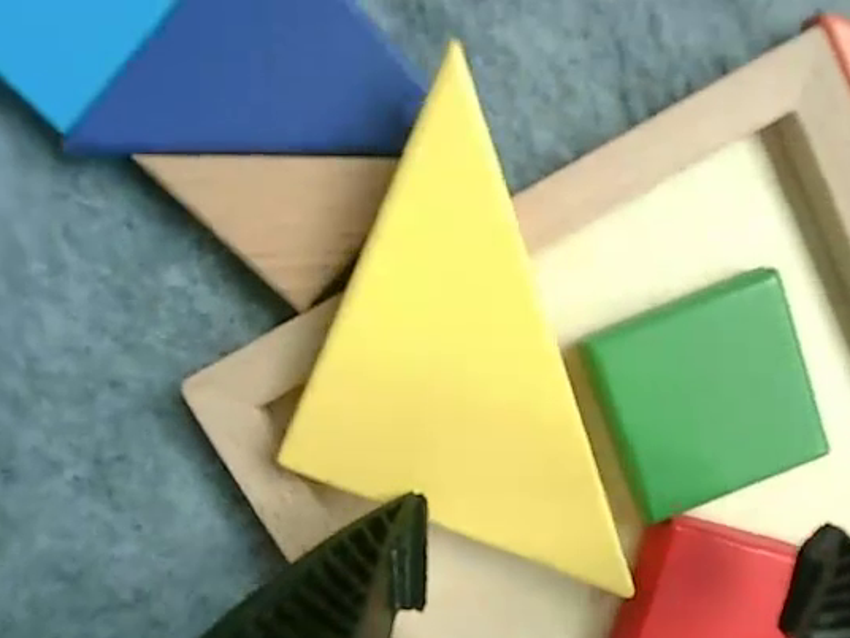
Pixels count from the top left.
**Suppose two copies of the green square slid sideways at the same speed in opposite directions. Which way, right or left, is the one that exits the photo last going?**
Left

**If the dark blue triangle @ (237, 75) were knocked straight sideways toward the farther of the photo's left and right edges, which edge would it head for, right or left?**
Right

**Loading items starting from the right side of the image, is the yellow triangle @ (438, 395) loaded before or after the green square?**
After

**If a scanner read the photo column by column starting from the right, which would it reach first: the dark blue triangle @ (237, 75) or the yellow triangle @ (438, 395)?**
The yellow triangle

